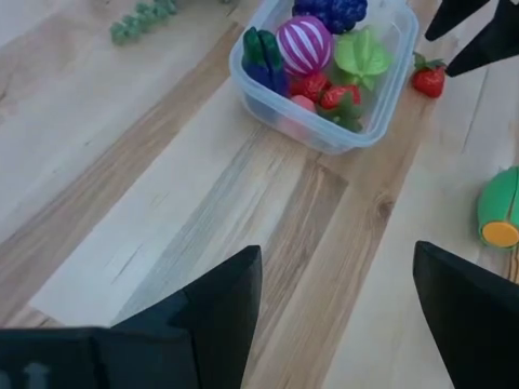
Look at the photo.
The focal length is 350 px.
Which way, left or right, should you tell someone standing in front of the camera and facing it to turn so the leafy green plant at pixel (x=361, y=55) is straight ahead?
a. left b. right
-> a.
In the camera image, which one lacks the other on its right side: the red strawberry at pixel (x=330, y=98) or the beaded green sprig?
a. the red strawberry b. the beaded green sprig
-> a.
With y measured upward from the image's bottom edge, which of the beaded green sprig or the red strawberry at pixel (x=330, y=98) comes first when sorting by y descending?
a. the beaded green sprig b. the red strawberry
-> a.
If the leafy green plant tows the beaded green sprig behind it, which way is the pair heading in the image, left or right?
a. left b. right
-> b.
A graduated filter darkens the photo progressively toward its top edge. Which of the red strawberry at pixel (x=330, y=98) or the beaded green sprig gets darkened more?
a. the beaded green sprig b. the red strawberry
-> a.
